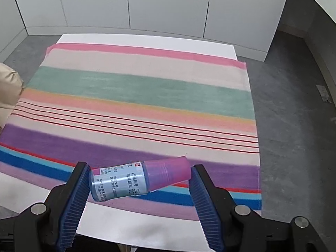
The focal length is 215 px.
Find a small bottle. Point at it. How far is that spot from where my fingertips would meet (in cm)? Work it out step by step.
Where the fingertips would meet: at (139, 172), depth ≈ 12.9 cm
Small bottle: at (137, 180), depth ≈ 10.9 cm
Ahead = object depth - fingertip depth = 10.9 - 12.9 = -2.0 cm
Right of the fingertips ≈ -0.1 cm
Down from the fingertips ≈ -0.1 cm
Distance = √(ahead² + right² + down²) = √((-2.0)² + (-0.1)² + (-0.1)²) = 2.0 cm
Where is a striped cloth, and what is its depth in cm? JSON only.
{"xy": [137, 109], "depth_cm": 44.8}
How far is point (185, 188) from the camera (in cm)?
34.1
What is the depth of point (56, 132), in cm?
42.0
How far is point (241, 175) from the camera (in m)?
0.348
